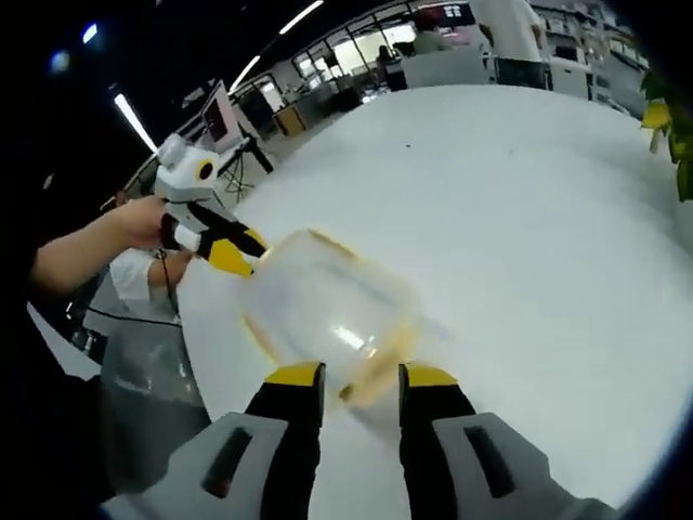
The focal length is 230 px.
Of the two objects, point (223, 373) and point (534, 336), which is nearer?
point (534, 336)

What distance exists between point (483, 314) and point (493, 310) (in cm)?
1.0

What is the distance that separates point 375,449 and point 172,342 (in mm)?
452

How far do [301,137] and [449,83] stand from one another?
11.997 ft

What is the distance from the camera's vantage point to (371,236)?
0.976 ft

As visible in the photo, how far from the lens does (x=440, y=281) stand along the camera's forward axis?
21.7 cm

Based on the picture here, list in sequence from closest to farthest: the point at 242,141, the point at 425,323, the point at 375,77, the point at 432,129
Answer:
the point at 425,323 → the point at 432,129 → the point at 242,141 → the point at 375,77

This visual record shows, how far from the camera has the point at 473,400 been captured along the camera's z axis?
0.455 ft

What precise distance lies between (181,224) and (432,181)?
334mm

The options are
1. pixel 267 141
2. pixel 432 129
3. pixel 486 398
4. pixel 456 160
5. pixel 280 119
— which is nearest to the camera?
pixel 486 398

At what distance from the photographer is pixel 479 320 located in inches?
6.95

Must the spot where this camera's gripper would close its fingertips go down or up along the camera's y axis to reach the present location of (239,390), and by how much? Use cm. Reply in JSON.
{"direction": "down", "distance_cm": 10.6}

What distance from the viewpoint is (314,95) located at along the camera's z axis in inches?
147.29

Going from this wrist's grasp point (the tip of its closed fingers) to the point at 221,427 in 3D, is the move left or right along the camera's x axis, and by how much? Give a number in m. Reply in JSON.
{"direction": "left", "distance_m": 0.051}

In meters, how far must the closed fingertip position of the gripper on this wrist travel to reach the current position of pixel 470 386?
0.09

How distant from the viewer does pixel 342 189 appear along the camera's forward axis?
412mm

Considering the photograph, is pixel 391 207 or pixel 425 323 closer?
pixel 425 323

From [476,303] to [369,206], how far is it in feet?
0.71

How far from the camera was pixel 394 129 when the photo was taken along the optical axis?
51.0 cm

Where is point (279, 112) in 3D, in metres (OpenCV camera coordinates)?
(-1.565, -3.163, 3.854)

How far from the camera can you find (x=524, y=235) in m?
0.20

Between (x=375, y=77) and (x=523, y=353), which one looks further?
(x=375, y=77)

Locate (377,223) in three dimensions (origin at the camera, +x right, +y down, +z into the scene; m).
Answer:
(0.030, -0.054, 0.309)

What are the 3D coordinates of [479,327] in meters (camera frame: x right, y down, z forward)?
(0.107, 0.055, 0.172)

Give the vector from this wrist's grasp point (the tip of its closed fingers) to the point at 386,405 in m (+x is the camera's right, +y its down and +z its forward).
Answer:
(0.015, 0.064, 0.039)

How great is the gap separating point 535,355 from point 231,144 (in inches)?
37.51

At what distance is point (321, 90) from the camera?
3.70 meters
